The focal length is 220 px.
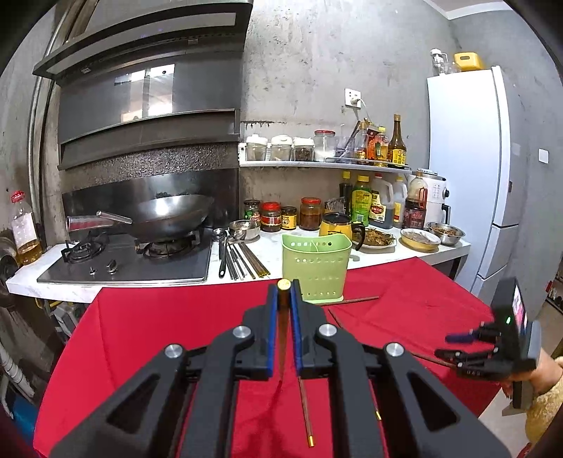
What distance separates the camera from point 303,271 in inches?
16.57

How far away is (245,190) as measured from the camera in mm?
877

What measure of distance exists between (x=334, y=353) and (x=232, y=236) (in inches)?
28.98

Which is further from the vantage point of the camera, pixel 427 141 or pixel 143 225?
pixel 427 141

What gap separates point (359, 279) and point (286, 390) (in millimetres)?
361

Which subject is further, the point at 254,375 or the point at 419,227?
the point at 419,227

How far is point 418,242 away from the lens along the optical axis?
0.695 m

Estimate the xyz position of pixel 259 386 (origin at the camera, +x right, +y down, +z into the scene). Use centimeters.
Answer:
(-3.1, 21.4, 25.8)

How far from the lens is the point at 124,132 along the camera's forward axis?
63.0cm

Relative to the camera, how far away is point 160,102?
2.017 feet

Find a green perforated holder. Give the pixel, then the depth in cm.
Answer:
(315, 268), 42.1 cm

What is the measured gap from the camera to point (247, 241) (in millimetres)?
788

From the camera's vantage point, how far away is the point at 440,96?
780 millimetres

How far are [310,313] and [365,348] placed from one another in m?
0.032

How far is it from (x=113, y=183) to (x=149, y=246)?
0.383 metres

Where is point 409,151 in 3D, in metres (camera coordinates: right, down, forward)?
(0.709, -0.473, 0.979)

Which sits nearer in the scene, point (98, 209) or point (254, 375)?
point (254, 375)

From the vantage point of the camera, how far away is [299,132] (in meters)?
0.839
